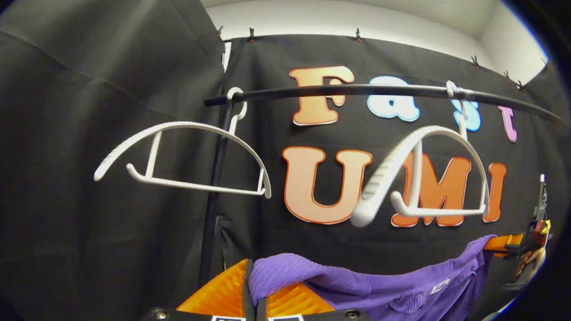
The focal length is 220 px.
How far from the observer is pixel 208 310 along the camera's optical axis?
6.9cm

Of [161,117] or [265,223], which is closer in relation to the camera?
[161,117]

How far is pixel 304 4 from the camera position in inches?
55.93

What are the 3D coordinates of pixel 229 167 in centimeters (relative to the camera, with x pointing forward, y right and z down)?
(79.9, -21.6, 3.3)

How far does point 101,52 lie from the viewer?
23.5 cm

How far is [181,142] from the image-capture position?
564 mm

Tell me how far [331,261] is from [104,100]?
87.5 cm

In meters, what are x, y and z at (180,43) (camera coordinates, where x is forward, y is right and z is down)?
(0.506, -0.315, -0.425)

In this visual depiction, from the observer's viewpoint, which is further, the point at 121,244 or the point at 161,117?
the point at 161,117

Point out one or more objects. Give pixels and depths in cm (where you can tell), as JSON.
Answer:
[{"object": "white hanger", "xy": [419, 175]}, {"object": "purple ribbed garment", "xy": [382, 293]}, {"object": "black upright post", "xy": [215, 197], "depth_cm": 29.3}, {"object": "black rail", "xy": [382, 91], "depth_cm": 25.3}]

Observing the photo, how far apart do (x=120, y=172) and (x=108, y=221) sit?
0.404 ft

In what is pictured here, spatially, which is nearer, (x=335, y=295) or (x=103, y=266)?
(x=335, y=295)

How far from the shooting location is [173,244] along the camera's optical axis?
1.669 feet

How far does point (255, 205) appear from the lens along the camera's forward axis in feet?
2.683

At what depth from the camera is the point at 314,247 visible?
2.357 ft

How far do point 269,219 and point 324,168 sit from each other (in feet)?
0.982

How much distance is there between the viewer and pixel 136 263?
13.89 inches

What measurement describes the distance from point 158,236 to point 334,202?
0.573 m
